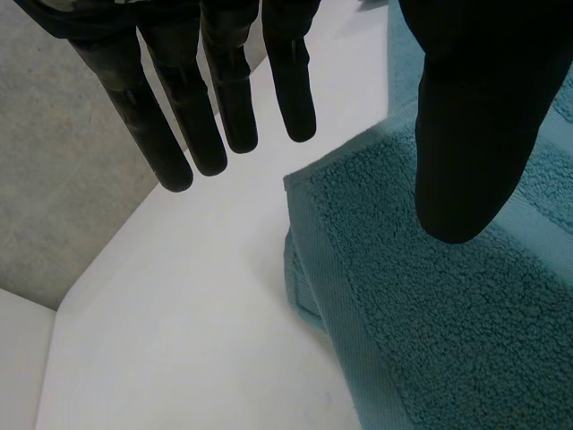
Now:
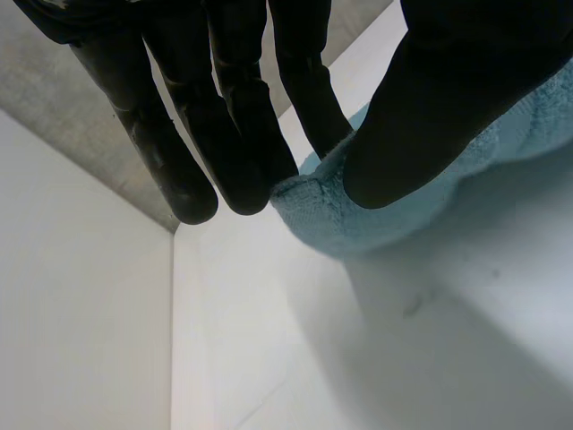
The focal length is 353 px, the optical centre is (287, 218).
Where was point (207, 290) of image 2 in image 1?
[76, 400]
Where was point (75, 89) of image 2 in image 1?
out of view
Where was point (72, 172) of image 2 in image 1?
out of view
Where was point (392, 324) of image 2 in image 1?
out of view
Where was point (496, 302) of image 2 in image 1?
out of view
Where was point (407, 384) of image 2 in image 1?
out of view
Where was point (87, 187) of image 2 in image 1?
out of view
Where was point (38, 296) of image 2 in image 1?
out of view
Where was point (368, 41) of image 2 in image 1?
[257, 82]
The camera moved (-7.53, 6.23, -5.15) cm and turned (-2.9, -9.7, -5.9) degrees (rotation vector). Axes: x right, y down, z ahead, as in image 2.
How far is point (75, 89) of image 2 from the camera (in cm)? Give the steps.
Same point in image 1: out of view, so can't triangulate
Depth ≈ 61.6 cm
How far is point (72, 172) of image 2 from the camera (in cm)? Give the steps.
Same point in image 1: out of view, so can't triangulate
Depth ≈ 62.0 cm
